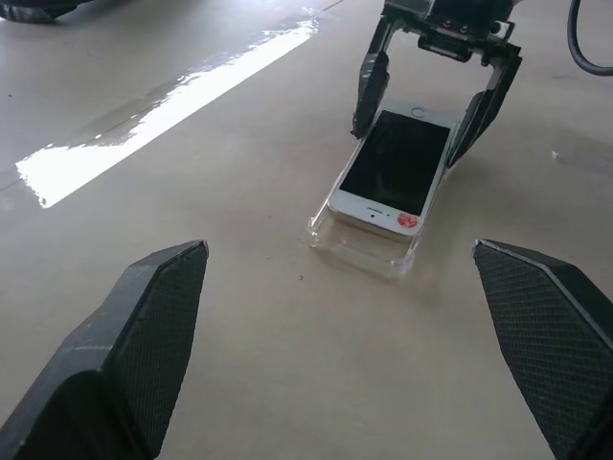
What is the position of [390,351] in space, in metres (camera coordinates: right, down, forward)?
(0.036, 0.051, 0.160)

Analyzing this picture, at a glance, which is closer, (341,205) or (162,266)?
(162,266)

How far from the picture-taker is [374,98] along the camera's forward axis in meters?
0.249

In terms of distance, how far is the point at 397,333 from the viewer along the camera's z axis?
0.167 meters

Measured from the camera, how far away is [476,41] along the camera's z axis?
0.221m

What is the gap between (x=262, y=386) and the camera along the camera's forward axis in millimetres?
148

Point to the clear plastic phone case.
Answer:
[363, 251]

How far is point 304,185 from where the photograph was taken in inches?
9.13

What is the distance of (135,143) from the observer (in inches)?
10.32

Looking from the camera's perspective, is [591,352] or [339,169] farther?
[339,169]

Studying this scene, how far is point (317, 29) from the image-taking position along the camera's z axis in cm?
40.9

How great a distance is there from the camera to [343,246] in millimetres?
205

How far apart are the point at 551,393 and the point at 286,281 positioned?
12.9 cm

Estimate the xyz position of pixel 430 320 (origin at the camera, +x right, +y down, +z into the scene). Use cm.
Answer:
(5.6, 4.0, 17.1)

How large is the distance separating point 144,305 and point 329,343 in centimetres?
11.1

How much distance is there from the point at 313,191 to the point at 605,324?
0.178 m

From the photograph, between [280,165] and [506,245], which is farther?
[280,165]

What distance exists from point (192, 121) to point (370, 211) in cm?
15.5
